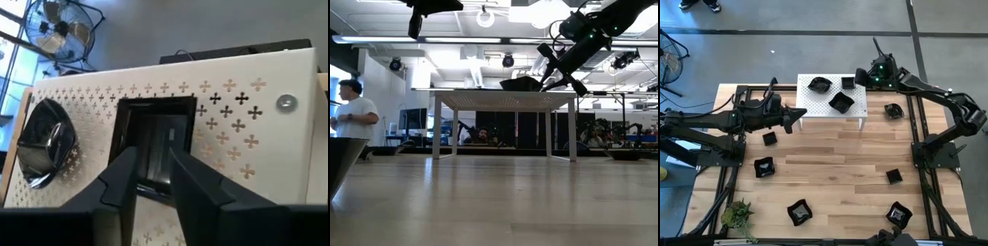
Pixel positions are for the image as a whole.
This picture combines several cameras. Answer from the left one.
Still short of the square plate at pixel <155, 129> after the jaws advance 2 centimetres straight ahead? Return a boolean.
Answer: true
